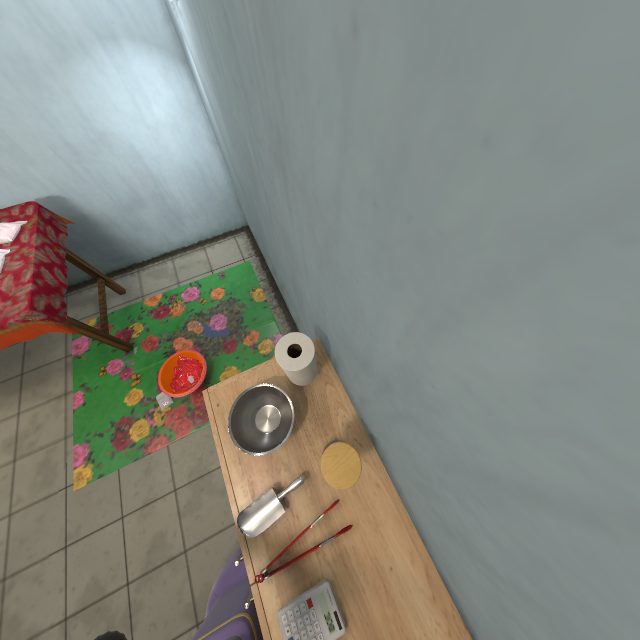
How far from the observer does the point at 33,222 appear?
1.253 metres

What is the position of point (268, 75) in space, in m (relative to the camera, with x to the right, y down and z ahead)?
(-0.069, -0.327, 0.309)

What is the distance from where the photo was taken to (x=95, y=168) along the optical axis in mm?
1472

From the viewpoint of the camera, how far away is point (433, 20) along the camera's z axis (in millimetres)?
106

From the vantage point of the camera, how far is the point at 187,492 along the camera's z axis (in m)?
1.371

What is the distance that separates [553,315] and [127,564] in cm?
207.7

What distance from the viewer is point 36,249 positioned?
1.181 metres

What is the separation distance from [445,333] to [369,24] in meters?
0.208

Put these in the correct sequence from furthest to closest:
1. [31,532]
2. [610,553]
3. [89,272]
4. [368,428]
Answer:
[89,272] → [31,532] → [368,428] → [610,553]

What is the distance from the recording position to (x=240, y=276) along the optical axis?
2035 mm

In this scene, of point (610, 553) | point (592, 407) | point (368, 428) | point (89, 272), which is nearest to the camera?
point (592, 407)

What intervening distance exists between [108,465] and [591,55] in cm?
219.1

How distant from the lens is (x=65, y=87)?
1.175m

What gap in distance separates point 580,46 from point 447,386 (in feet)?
0.693

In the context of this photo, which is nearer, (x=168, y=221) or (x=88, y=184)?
(x=88, y=184)

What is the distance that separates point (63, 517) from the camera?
133.2cm

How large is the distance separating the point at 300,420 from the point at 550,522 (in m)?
0.676

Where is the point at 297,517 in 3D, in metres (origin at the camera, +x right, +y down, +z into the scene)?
(-0.065, 0.567, 0.663)

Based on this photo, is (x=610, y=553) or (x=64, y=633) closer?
(x=610, y=553)

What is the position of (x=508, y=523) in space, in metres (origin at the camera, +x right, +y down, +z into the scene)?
(0.177, 0.191, 0.217)

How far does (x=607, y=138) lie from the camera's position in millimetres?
75

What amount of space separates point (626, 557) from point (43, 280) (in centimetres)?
186.7

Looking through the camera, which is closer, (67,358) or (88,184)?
(88,184)
